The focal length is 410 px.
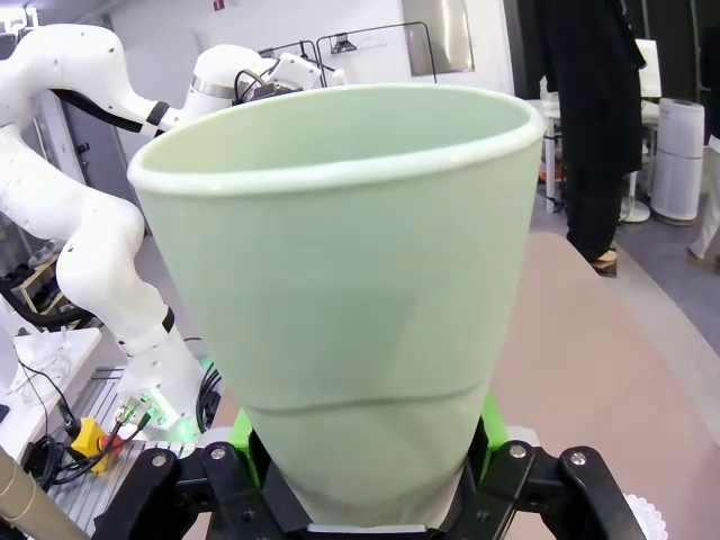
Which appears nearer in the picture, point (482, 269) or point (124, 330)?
point (482, 269)

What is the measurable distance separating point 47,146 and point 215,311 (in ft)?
11.895

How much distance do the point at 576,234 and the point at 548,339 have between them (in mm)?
1845

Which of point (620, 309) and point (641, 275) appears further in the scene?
point (641, 275)

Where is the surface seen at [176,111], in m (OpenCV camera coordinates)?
(-0.314, -0.279, 0.585)

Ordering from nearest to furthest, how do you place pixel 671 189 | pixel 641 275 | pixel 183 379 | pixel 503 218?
1. pixel 503 218
2. pixel 183 379
3. pixel 641 275
4. pixel 671 189

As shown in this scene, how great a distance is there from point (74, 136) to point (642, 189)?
5.721 m

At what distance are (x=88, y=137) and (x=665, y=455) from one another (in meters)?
5.085

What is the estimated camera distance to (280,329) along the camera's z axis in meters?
0.066

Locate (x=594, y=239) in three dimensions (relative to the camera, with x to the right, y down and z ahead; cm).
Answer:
(123.9, -22.7, 198.0)

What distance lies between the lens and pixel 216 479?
8.7 centimetres

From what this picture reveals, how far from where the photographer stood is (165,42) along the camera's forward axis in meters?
3.103

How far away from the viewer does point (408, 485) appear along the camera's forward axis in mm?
101

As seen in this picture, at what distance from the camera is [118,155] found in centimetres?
371.6

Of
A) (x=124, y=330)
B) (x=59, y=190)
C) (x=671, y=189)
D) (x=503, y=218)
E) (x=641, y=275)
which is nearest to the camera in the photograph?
(x=503, y=218)

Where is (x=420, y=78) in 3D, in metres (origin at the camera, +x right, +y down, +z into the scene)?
(0.500, -1.890, 3.474)

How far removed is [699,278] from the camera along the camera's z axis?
1.778 meters

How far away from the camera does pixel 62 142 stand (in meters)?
3.377

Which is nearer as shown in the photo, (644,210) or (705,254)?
(705,254)

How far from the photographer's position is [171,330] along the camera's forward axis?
64.7 centimetres

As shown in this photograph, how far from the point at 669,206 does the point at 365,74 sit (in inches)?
109.96

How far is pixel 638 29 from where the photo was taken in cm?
296.8

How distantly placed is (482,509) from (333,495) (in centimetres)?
4.5
